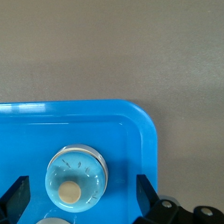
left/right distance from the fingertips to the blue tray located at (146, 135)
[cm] Around 5.5 cm right.
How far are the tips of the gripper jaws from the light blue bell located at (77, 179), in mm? Around 7 mm to the light blue bell located at (77, 179).
